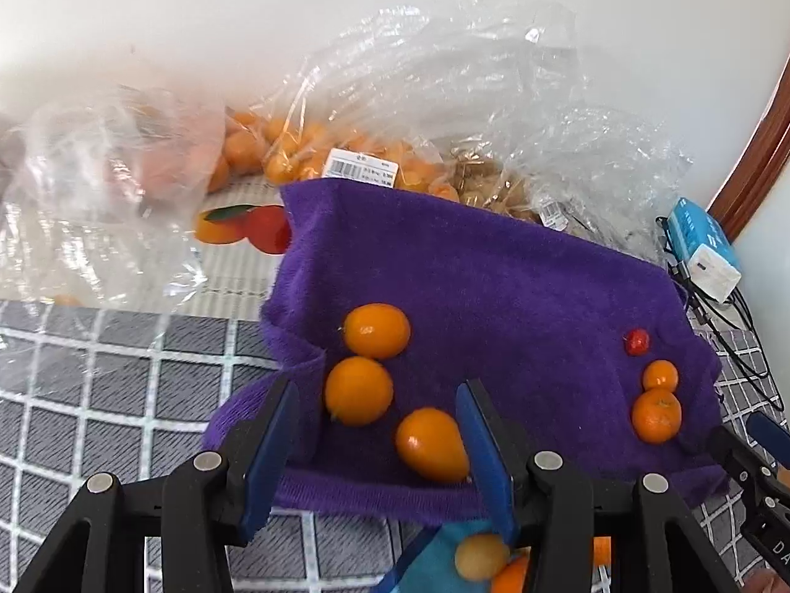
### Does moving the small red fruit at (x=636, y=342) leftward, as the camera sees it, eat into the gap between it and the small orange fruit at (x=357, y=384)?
Yes.

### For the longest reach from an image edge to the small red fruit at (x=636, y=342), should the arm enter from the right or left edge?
Left.

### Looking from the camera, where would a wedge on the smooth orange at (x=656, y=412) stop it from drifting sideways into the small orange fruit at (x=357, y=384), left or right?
Left.

